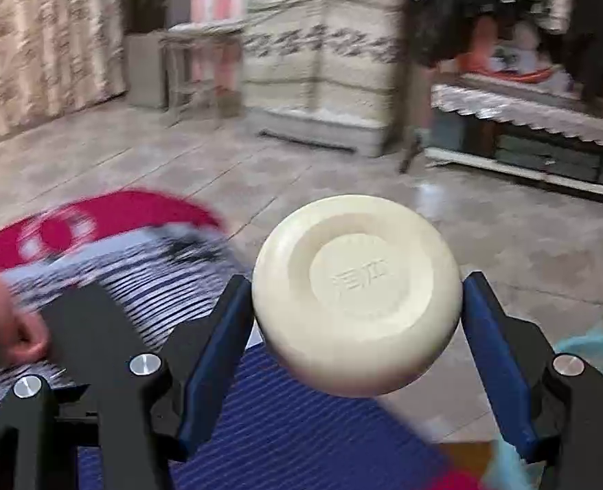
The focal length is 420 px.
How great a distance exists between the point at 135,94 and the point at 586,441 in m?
2.96

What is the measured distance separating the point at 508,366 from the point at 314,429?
225 millimetres

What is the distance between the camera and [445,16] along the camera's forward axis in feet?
4.60

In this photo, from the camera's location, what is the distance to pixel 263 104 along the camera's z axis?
6.658 ft

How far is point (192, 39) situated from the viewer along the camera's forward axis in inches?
88.94

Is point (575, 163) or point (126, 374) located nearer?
point (126, 374)

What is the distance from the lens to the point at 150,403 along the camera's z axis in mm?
72

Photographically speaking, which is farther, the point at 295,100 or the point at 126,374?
the point at 295,100

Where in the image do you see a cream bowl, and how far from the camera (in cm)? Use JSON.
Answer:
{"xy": [356, 294], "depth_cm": 11.1}

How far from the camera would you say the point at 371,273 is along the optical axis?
11.5 cm

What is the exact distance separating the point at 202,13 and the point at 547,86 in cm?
213.6

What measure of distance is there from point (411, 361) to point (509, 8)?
179.6cm

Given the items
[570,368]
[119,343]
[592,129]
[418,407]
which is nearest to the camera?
[570,368]

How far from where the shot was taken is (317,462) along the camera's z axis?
0.25m

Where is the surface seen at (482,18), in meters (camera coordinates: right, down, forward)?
(0.865, -1.083, 1.704)

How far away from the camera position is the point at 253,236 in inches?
54.49

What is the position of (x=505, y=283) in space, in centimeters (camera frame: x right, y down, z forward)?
(61.0, 13.3, 118.4)

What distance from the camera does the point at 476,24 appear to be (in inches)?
68.21
